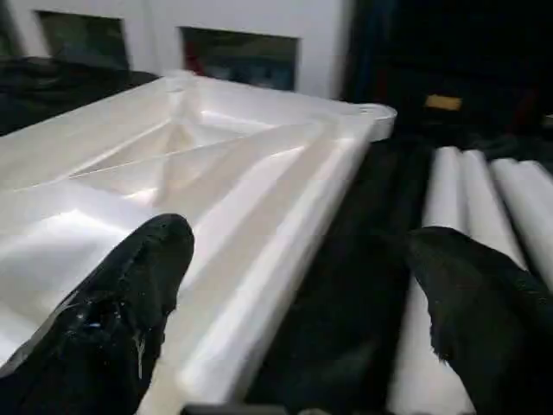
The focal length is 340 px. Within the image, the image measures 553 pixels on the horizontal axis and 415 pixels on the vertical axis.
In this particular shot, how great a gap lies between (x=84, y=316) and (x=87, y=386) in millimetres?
12

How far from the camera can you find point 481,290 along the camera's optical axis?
69 mm

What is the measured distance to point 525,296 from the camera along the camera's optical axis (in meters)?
0.06

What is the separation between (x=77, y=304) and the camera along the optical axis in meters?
0.06

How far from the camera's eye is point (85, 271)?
261mm

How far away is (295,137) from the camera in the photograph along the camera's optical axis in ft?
1.43

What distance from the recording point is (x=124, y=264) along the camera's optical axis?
0.220 ft

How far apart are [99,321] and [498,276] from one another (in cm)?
7.6

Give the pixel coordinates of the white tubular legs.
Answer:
(466,199)

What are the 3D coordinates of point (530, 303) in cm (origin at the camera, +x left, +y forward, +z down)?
(-4.6, 6.1, 1.7)

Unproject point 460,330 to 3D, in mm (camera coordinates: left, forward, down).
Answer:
(-41, 75, 27)

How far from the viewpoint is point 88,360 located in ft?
0.18

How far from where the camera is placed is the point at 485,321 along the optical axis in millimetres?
68
